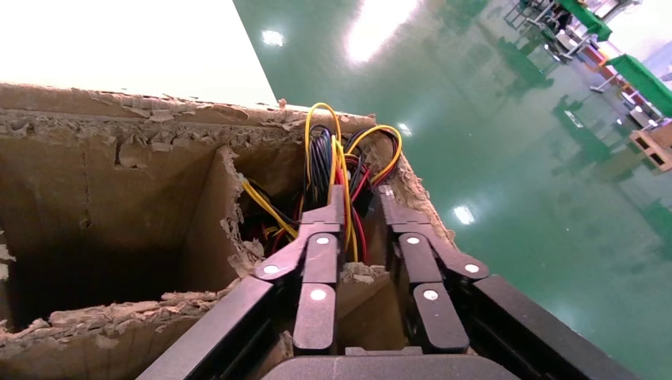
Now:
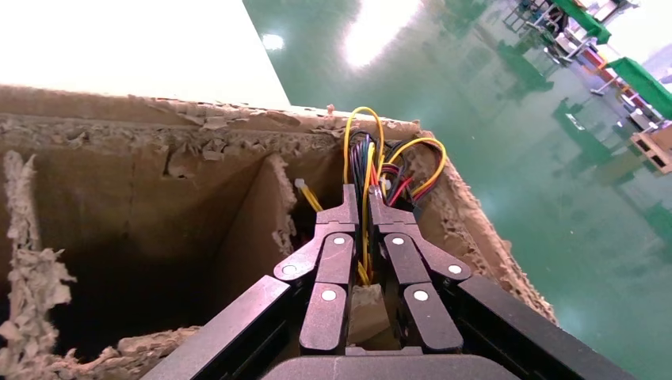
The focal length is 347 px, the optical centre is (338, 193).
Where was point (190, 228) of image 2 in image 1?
[152, 217]
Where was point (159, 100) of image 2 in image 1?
[103, 94]
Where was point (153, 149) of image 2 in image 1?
[100, 140]
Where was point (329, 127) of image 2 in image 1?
[279, 120]
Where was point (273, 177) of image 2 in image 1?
[222, 168]
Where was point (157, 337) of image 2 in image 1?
[89, 311]
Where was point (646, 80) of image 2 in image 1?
[646, 77]
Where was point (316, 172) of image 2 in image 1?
[271, 165]
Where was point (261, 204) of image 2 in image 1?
[214, 194]
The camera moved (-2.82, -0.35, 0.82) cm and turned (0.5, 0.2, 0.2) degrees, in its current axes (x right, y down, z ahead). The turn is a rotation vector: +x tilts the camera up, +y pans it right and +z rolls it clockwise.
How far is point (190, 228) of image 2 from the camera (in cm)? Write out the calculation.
In image 1: (152, 217)
Lens distortion: small
Corrected for the turn = (152, 217) rotated by (-0.5, -0.2, -0.2) degrees = (150, 221)
Shift in x = 150 - 190 = -40 px
Pixels from centre = 150 - 338 = -188 px
Depth = (focal length * move right - pixels from centre * move ahead) / shift = (347 * (-2.82) - (-188) * 0.82) / (-40) = (-978.54 - (-154.16)) / (-40) = -824.38 / (-40) = 20.6 cm
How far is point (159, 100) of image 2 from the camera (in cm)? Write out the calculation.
In image 1: (103, 94)
Lens distortion: small
Corrected for the turn = (103, 94) rotated by (-0.5, -0.2, -0.2) degrees = (101, 98)
Shift in x = 101 - 159 = -58 px
Pixels from centre = 101 - 338 = -237 px
Depth = (focal length * move right - pixels from centre * move ahead) / shift = (347 * (-2.82) - (-237) * 0.82) / (-58) = (-978.54 - (-194.34)) / (-58) = -784.2 / (-58) = 13.5 cm
